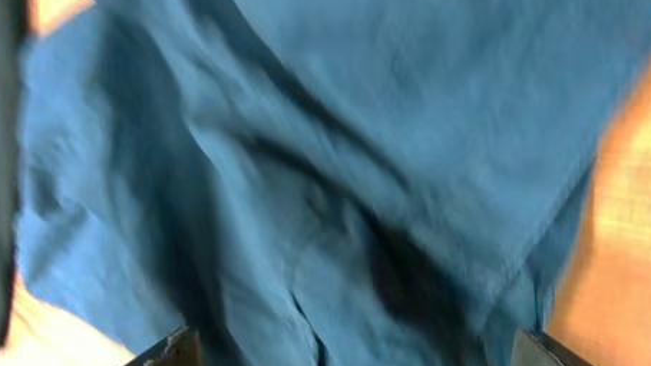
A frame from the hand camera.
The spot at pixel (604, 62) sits sixteen centimetres from the camera.
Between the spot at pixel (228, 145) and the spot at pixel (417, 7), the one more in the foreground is the spot at pixel (417, 7).
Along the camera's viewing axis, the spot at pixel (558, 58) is seventeen centimetres out.
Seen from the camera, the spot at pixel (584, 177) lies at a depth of seventeen centimetres.
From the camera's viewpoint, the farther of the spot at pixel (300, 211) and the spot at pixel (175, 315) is the spot at pixel (175, 315).
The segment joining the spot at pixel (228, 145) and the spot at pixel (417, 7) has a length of twelve centimetres.
